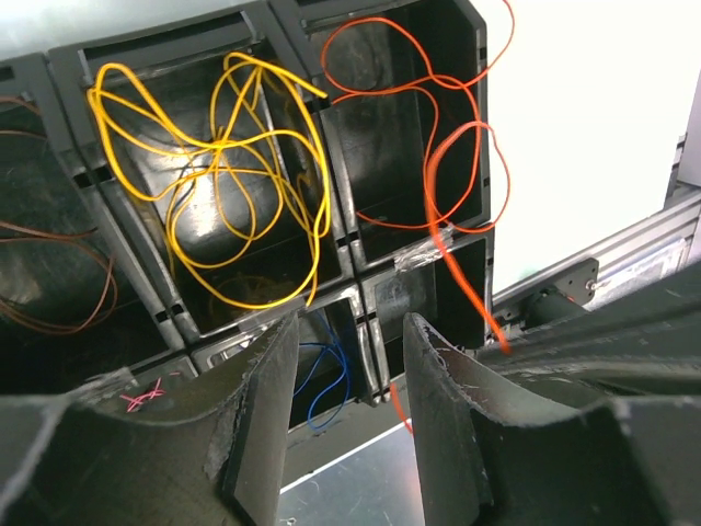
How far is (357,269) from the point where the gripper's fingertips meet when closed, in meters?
0.156

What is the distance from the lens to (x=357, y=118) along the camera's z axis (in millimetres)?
337

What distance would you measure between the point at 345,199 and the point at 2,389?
0.240 meters

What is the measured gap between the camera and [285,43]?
238 mm

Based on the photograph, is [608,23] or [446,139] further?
[608,23]

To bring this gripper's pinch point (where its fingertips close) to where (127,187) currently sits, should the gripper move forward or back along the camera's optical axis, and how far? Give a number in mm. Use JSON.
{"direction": "forward", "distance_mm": 75}

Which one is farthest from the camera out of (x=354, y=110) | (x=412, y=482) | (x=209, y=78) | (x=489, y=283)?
(x=412, y=482)

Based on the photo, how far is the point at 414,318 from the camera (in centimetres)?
13.6

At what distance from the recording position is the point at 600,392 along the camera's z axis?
134mm

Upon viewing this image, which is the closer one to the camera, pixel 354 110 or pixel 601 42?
pixel 354 110

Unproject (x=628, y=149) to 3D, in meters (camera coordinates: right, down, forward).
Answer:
(0.322, -0.138, 0.499)

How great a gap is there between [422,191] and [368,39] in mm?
132

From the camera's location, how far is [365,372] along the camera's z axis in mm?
354

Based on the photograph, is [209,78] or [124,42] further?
[209,78]

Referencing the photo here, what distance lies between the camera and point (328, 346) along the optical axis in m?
0.424

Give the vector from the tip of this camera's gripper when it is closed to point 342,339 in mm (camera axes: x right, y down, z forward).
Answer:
(-9, 46, 227)

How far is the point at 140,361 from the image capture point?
0.266m

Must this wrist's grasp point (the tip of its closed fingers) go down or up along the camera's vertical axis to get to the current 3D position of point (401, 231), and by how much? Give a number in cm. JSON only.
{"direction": "up", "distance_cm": 4.5}

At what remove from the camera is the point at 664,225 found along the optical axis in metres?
0.600

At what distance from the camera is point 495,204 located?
444 mm

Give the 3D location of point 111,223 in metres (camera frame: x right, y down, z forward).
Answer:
(-0.128, -0.023, 0.223)

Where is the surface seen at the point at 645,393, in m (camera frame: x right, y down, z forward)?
(0.088, 0.038, 0.127)

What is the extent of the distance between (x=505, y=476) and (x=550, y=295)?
519 millimetres

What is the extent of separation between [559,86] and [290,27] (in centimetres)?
29.2

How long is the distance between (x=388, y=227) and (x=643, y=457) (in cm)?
31.5

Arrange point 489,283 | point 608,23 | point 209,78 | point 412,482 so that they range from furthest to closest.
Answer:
point 412,482 → point 608,23 → point 489,283 → point 209,78

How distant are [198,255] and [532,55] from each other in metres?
0.340
